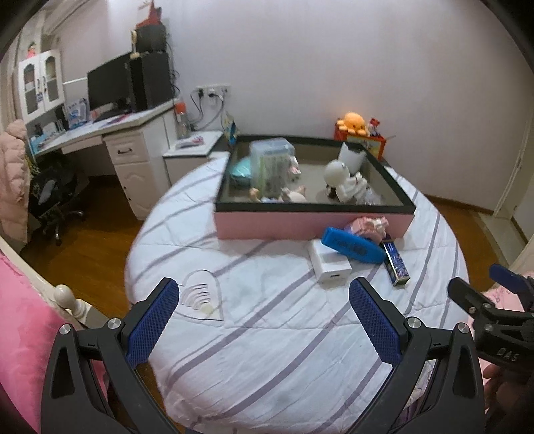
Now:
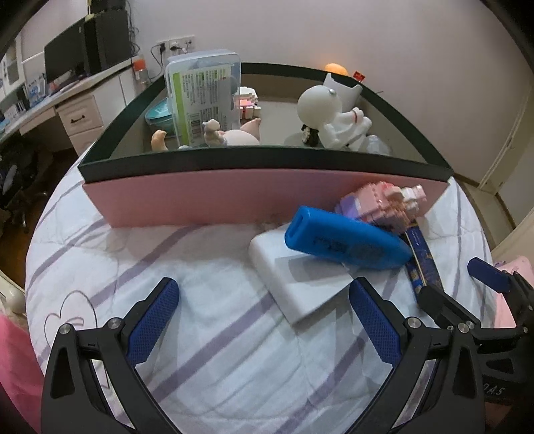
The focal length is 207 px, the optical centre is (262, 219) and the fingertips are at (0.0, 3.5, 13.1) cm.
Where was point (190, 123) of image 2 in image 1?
[265, 183]
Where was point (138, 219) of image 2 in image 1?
[240, 234]
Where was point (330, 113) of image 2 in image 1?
[342, 178]
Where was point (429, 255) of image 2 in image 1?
[399, 257]
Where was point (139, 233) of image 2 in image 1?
[239, 242]
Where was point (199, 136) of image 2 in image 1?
[268, 190]
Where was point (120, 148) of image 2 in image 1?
[223, 193]
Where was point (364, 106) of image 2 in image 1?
[368, 166]
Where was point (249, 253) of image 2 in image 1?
[302, 252]
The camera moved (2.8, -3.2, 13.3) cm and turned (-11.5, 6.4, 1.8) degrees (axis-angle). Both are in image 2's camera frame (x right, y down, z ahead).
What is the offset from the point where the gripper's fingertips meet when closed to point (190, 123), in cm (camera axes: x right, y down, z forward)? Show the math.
In image 1: (265, 183)
Lens distortion: too large to triangulate
Depth ≈ 14.6 cm
Right of the camera ≈ -5.8 cm
Down from the camera ≈ -7.8 cm
Offset = (right, down, depth) − fingertips = (-5.8, -7.8, 14.6) − (0.0, 3.5, 13.1) = (-5.8, -11.3, 1.5) cm
Between the fingers? no
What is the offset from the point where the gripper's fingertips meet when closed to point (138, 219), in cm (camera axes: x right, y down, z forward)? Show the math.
In image 1: (240, 234)
Lens distortion: too large to triangulate
Depth ≈ 12.1 cm
Right of the camera ≈ -8.4 cm
Down from the camera ≈ 0.0 cm
Offset = (right, down, depth) − fingertips = (-8.4, 0.0, 12.1) − (0.0, 3.5, 13.1) = (-8.4, -3.5, -1.0) cm
Between the fingers? no
